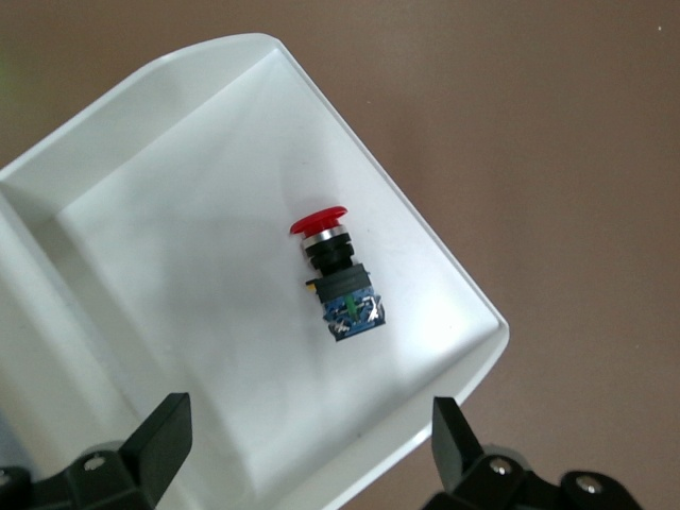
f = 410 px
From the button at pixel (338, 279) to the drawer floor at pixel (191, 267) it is 4.2 inches.
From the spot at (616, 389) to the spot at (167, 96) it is 18.4 inches.
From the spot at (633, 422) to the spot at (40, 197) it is 21.2 inches.
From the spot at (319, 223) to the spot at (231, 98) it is 4.7 inches.
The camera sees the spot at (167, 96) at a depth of 10.5 inches.
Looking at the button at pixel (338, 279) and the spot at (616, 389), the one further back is the spot at (616, 389).
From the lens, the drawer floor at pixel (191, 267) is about 11.2 inches away.
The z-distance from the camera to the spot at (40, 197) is 10.7 inches.
